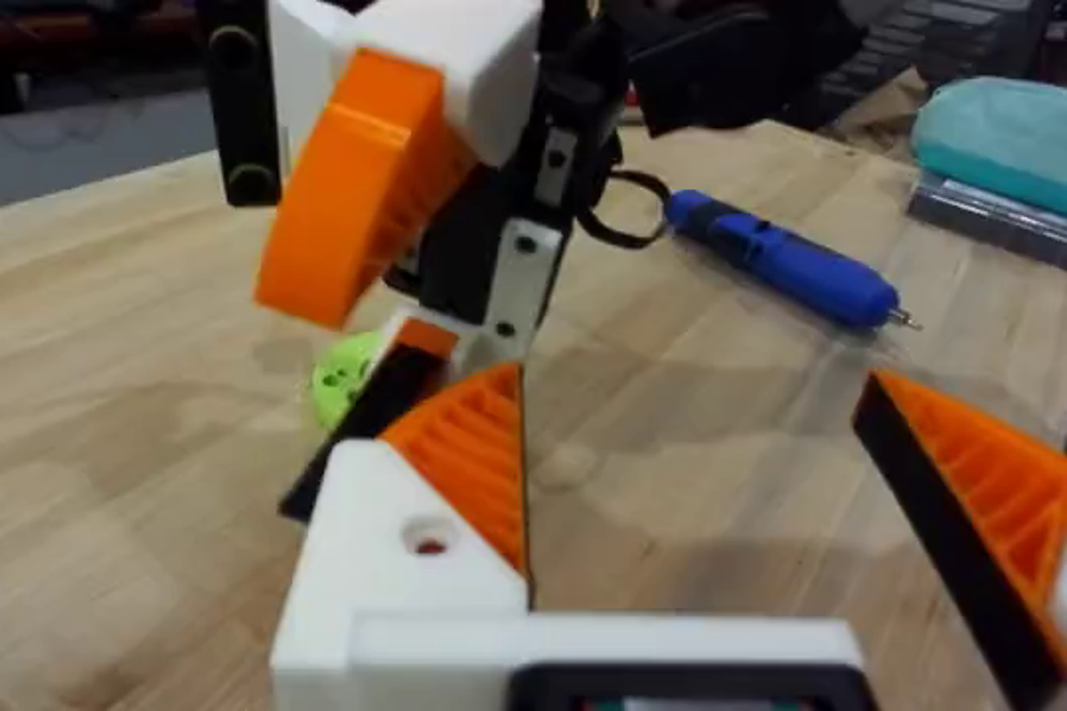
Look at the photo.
The breadth of the blue screwdriver at x=834, y=285 is about 1.7in.
The true length of the blue screwdriver at x=834, y=285, not its pixel size, is 8.5in.
Measured from the camera, the teal case at x=1036, y=141 is 27.1in away.
